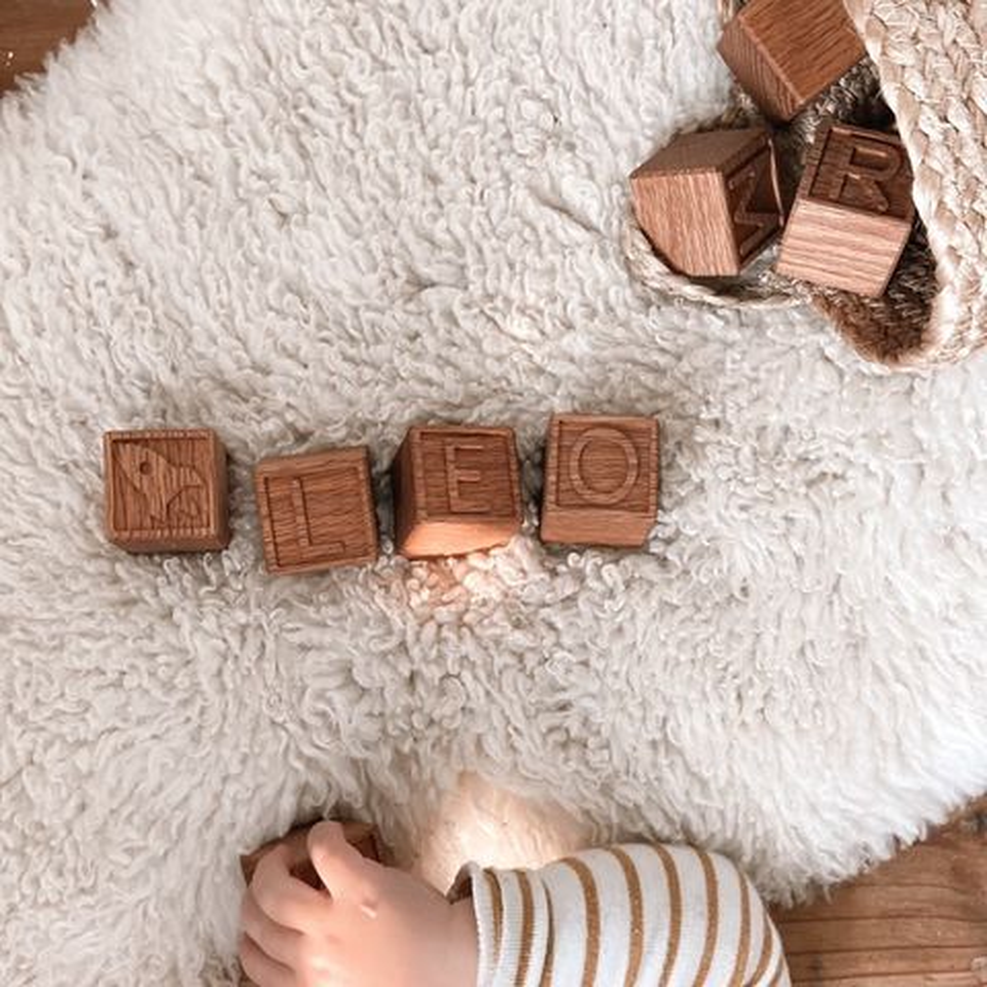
Say the depth of the block with letter l @ column 317, row 510.
866 millimeters
distance from the block with letter l @ column 317, row 510 to the block with letter o @ column 601, row 482?
108 millimeters
What distance separates the surface at column 772, row 634 from the camera?
906 millimeters
How far is the block with letter o @ column 601, row 482 from where the picture was taken?
872 millimeters
Where along the depth axis is the wooden alphabet block @ column 850, row 212, counting from the camera?
836 millimeters
The surface at column 850, row 574 is how far from the camera?
908 millimeters
Give the 3D distance separating the wooden alphabet block @ column 850, row 212 and the surface at column 11, row 663.
358 millimeters
How far off is the surface at column 476, row 531 from whoever took this picture?
865 millimeters
